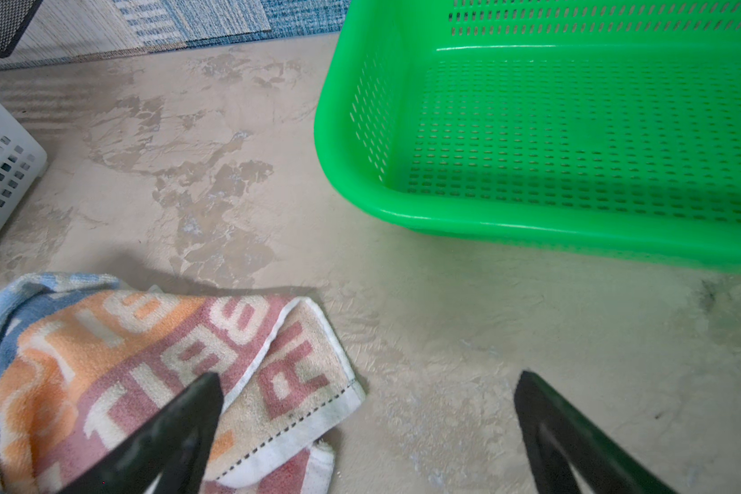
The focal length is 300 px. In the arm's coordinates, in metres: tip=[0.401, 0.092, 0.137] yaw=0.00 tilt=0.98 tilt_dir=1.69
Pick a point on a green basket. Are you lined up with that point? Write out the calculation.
Green basket: at (569, 101)
Where the gripper would land if lowered vertically: (397, 396)
Gap right in the image: about 0.162 m
Gap up in the image: about 0.211 m
Image right, in the arm's axes = (cos(yaw), sin(yaw)) = (cos(0.00), sin(0.00)) = (1.000, 0.000)
Image up, in the arm's axes = (-sin(yaw), cos(yaw)) = (0.000, 1.000)
Move = gap right * image right + gap up * image up = 0.162 * (1.000, 0.000) + 0.211 * (0.000, 1.000) = (0.162, 0.211) m
Target = tip + move = (0.401, 0.092) + (0.162, 0.211) = (0.563, 0.303) m
Length of the move = sqrt(0.162^2 + 0.211^2) = 0.266 m
Lined up (within 0.02 m)? 0.266 >= 0.02, so no
